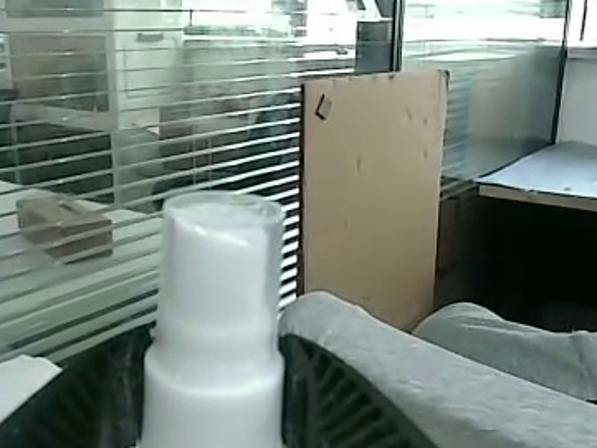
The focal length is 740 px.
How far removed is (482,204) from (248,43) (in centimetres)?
78.3

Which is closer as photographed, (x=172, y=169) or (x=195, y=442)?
(x=195, y=442)

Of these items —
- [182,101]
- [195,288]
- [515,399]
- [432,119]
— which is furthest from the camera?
[432,119]

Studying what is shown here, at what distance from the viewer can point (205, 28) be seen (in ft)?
2.915

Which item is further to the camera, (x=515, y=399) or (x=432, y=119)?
(x=432, y=119)

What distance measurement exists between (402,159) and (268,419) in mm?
1111

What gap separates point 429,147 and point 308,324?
906mm

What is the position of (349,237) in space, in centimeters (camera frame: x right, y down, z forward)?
(7.9, 2.0, 115.3)

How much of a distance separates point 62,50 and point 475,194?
1000 mm

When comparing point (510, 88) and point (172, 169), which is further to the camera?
point (510, 88)

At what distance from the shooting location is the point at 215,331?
0.397 ft

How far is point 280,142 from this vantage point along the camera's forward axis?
104.3 cm

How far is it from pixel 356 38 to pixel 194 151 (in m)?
0.367

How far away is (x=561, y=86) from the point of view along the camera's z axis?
1871 mm

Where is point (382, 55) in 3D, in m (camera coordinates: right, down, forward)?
(0.134, -0.269, 1.204)

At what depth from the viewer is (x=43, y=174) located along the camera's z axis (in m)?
0.746

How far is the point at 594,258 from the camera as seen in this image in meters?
1.722

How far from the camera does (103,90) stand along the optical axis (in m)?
0.785

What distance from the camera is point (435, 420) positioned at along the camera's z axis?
0.357 meters

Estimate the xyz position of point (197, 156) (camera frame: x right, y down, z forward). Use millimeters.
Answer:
(-125, -84, 917)

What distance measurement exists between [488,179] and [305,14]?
677 millimetres

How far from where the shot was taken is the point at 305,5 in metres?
1.029

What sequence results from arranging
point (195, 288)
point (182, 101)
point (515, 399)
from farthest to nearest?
point (182, 101), point (515, 399), point (195, 288)
